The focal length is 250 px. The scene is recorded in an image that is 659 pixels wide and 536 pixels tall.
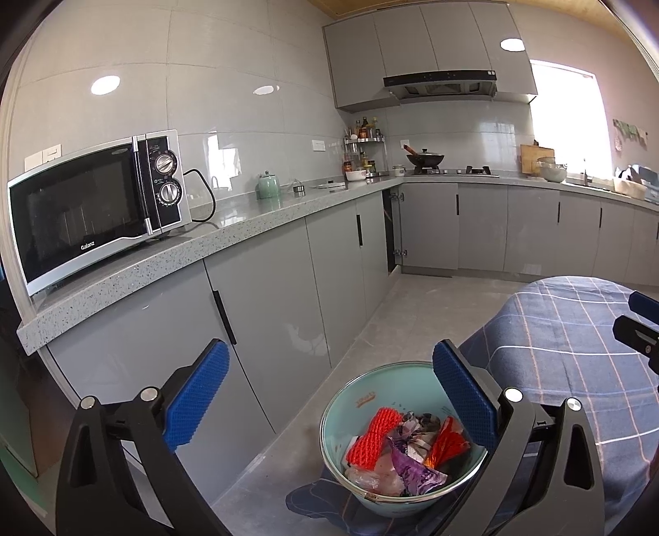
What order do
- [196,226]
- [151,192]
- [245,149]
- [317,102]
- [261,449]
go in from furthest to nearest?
[317,102] → [245,149] → [261,449] → [196,226] → [151,192]

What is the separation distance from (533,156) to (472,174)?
730 millimetres

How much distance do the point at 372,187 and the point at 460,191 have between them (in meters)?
0.801

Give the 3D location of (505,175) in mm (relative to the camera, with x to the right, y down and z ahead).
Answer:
(1500, -821, 1679)

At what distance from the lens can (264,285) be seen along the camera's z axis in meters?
0.671

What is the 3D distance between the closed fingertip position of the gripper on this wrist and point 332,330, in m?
0.935

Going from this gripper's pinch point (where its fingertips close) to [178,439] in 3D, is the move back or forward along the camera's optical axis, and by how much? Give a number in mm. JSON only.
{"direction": "back", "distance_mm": 70}

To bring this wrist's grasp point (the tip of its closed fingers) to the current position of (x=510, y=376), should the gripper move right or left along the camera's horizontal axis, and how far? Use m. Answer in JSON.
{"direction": "right", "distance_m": 0.246}

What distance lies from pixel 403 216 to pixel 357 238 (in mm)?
847

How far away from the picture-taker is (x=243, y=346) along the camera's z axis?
2.030 feet

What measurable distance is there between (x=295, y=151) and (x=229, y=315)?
4.487 ft

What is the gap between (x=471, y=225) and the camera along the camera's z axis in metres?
1.624

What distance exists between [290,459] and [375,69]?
8.499 ft

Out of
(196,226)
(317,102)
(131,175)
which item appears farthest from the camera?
(317,102)

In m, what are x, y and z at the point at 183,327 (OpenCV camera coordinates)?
(-0.307, 0.118, 0.460)

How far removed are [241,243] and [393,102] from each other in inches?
82.16

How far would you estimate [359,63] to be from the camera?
5.447 feet

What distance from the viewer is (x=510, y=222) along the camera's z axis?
4.773 ft

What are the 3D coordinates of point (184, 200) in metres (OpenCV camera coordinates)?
(-0.365, -0.179, 0.547)

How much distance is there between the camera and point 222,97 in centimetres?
100.9

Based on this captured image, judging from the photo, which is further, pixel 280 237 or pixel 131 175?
pixel 280 237

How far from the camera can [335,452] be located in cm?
29.0

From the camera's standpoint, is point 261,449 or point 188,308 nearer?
point 188,308

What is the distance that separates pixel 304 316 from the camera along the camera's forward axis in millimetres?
850

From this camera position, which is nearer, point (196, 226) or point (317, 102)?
point (196, 226)

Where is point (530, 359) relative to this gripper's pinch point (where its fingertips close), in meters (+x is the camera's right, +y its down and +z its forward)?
(0.294, 0.093, 0.139)

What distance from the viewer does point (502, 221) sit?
149.0 centimetres
